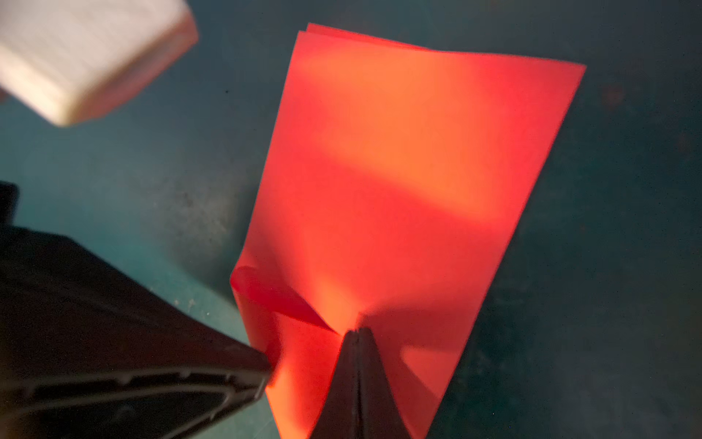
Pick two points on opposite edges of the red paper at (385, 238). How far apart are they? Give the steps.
True size ~ 9.8 cm
Edge pixels: (255, 203), (496, 269)
Size in pixels = sqrt((496 - 255)**2 + (269 - 203)**2) = 250 px
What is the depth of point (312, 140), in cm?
10.1
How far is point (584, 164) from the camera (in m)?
0.073
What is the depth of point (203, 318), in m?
0.127
